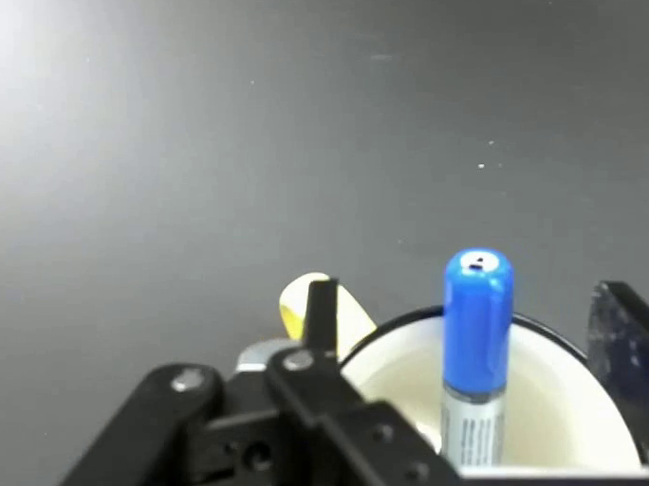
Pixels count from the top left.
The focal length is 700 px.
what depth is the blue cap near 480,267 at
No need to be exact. about 16 cm
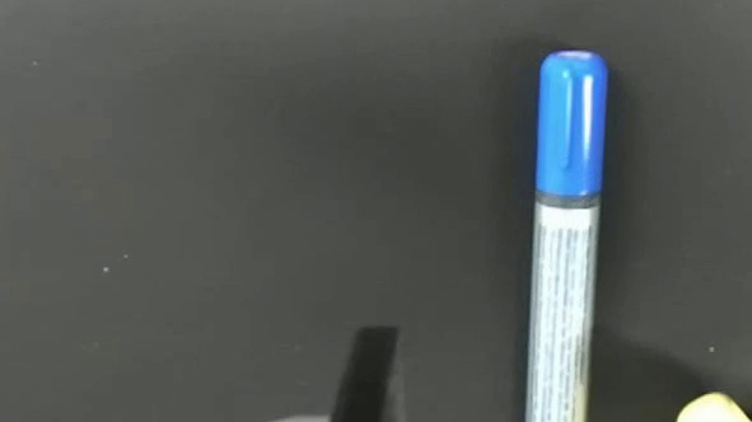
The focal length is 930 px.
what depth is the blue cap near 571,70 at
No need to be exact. about 24 cm
